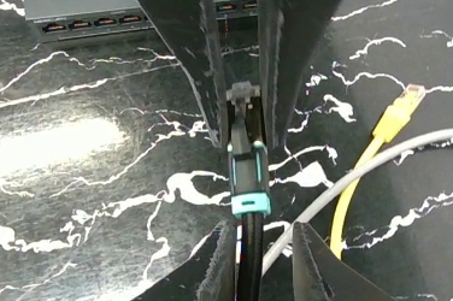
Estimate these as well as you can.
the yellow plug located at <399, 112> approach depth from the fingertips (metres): 0.133
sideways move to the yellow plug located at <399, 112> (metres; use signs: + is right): 0.083
